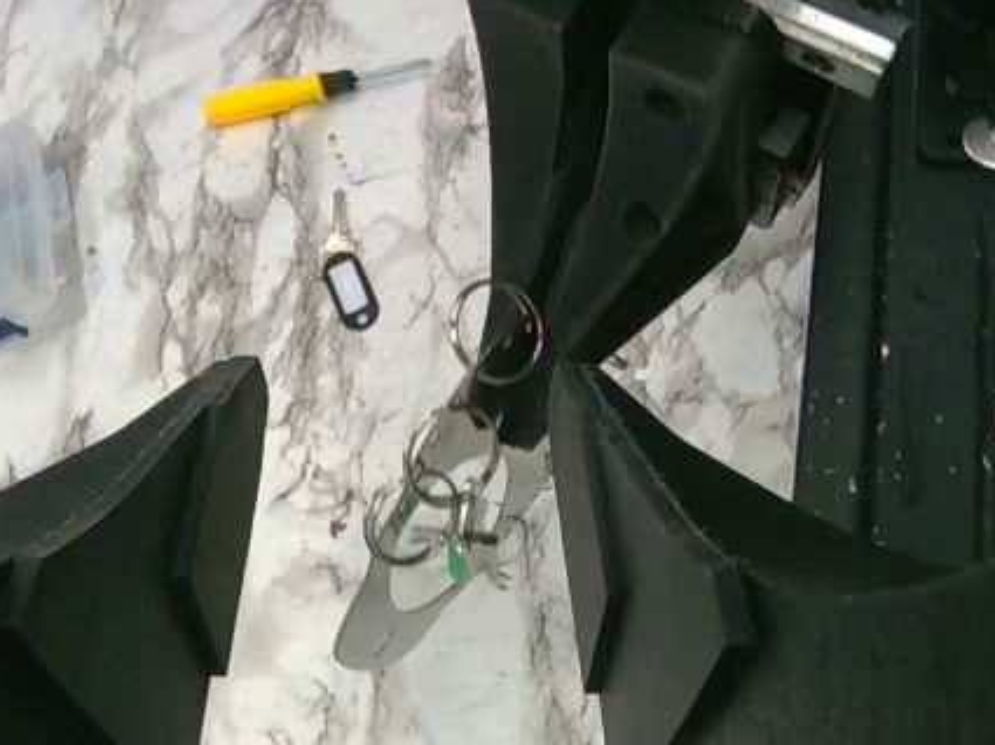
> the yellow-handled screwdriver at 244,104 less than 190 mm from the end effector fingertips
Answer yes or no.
no
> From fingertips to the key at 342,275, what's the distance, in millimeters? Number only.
362
